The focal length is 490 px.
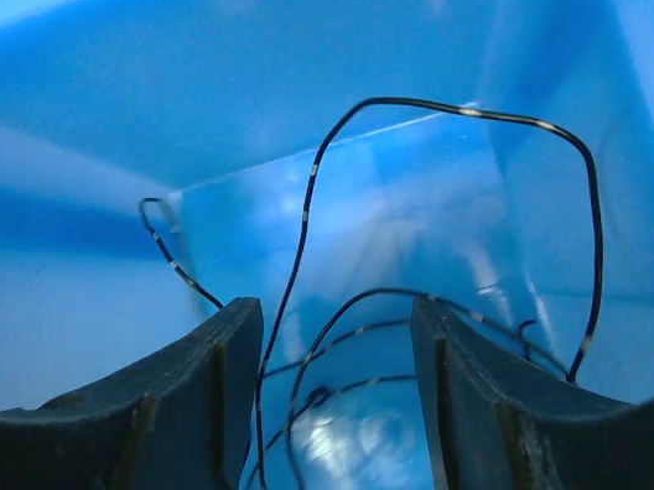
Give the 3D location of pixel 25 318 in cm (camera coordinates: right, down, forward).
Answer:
(-8.0, 1.9, 13.2)

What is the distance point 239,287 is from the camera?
19.3cm

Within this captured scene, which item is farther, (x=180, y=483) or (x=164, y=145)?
(x=164, y=145)

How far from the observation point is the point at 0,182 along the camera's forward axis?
0.135 m

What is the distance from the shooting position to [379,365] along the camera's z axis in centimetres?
17.9

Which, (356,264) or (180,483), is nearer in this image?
(180,483)

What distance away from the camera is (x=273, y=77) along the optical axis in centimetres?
13.6

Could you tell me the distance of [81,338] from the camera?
14.7 centimetres

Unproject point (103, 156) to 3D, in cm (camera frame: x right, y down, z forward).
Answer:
(-7.0, -2.8, 15.6)

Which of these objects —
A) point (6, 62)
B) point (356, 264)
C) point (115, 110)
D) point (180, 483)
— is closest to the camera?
point (180, 483)

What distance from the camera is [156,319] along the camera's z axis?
0.180 m

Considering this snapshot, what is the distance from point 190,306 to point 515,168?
133 mm

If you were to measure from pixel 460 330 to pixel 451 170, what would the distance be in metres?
0.086

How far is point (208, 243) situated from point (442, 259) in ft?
0.301

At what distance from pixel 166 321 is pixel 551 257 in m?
0.137

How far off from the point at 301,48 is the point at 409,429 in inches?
5.21

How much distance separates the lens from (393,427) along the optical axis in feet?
0.575

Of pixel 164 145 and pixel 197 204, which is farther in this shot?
pixel 197 204

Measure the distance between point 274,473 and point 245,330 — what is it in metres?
0.086

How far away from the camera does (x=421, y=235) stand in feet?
0.586

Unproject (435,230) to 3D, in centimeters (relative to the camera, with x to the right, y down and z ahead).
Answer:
(4.0, -0.5, 17.8)

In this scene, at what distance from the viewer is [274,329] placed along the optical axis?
18.7cm

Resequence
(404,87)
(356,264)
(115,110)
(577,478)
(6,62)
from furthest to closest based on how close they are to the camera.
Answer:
(356,264) → (404,87) → (115,110) → (6,62) → (577,478)
